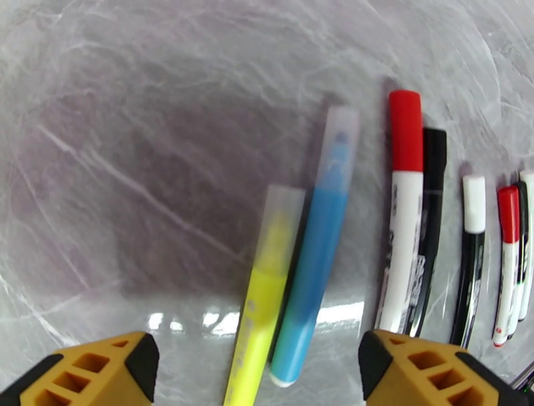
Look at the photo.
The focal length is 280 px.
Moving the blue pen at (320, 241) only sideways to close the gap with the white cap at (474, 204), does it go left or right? Right
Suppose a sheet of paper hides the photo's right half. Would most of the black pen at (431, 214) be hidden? Yes
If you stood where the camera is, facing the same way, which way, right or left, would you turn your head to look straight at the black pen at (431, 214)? Right
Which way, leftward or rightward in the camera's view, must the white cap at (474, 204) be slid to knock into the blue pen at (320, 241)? Leftward
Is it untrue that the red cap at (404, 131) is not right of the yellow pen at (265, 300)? Yes
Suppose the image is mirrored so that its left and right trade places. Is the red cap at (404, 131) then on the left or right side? Left
